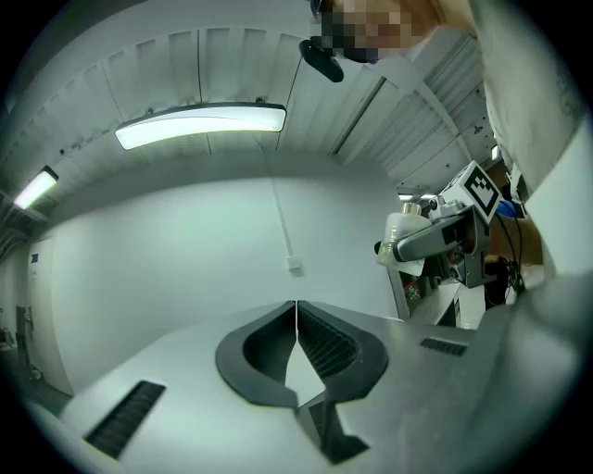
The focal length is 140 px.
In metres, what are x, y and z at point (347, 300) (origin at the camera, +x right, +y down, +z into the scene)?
(0.447, 0.564, 1.130)

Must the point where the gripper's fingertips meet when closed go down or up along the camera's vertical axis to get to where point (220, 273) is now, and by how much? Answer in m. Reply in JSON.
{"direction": "down", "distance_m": 0.210}

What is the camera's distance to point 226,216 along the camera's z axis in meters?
1.043

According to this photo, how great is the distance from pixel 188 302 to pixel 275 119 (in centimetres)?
139.7

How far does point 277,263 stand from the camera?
1054 mm

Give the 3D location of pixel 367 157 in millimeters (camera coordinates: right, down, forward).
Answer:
(1114, -1257, 1913)

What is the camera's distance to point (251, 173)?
1.230 metres

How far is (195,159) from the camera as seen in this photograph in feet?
3.596

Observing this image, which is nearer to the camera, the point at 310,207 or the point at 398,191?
the point at 310,207

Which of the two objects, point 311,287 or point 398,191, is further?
point 398,191

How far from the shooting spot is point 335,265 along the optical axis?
3.936ft

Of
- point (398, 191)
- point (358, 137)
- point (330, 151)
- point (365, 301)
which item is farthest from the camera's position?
point (398, 191)

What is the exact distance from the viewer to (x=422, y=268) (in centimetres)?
15.3

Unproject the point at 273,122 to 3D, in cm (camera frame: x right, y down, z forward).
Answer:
(-16.1, -78.7, 79.8)

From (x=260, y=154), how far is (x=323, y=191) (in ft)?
2.566

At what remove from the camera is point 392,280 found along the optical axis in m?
1.328

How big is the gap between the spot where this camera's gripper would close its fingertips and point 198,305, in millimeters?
1062

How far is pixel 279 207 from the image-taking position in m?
1.204

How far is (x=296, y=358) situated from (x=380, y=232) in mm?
1509

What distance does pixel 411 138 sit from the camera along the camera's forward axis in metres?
1.548

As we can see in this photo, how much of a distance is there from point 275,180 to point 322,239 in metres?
0.722

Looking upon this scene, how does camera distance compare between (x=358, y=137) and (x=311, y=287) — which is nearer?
(x=311, y=287)

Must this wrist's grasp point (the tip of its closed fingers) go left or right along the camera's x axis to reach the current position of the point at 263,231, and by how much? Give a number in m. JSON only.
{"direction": "left", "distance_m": 0.276}

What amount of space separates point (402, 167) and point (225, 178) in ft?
10.383

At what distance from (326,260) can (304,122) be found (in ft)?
4.530

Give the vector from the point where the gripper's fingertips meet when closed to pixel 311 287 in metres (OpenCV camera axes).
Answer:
(0.109, 0.353, 0.965)

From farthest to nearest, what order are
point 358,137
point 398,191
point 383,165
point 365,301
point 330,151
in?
point 398,191 > point 383,165 > point 330,151 > point 358,137 > point 365,301
